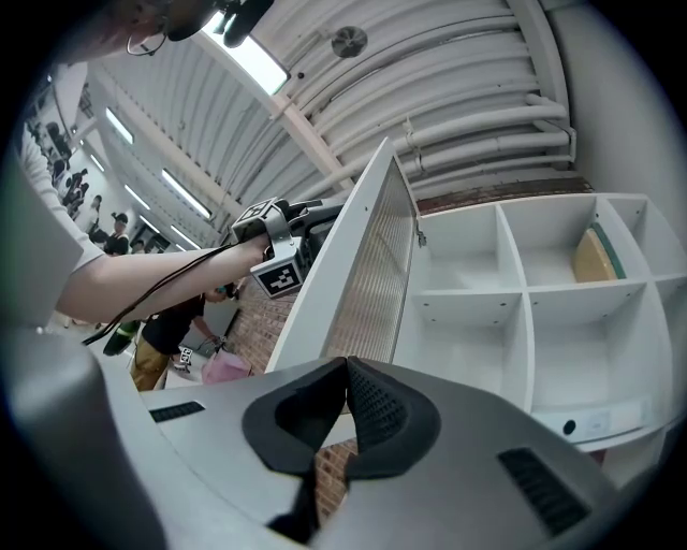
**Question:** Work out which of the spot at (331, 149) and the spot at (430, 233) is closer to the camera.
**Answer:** the spot at (430, 233)

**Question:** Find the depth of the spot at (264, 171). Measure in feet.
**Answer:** ~6 feet

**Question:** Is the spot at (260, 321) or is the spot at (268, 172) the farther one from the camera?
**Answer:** the spot at (268, 172)

